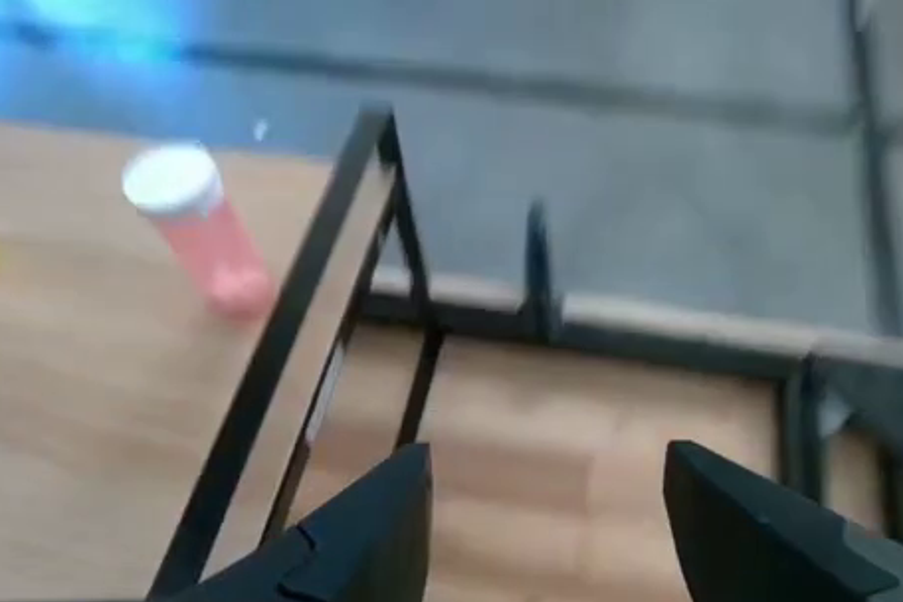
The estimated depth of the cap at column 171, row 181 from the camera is 0.188 metres.
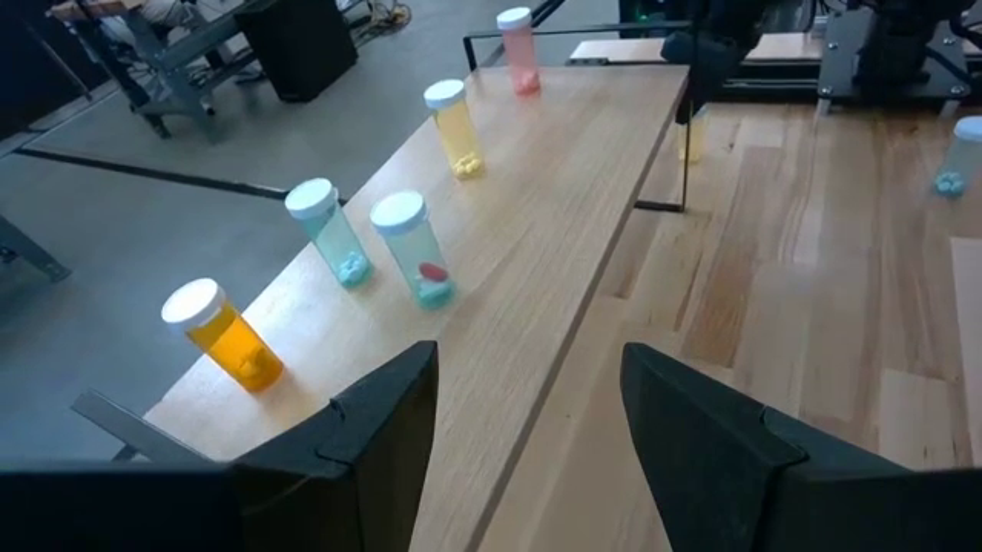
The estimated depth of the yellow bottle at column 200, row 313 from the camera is 0.216 metres.
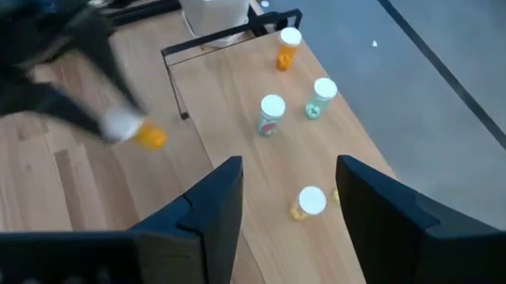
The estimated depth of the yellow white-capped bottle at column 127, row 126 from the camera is 0.244 metres.
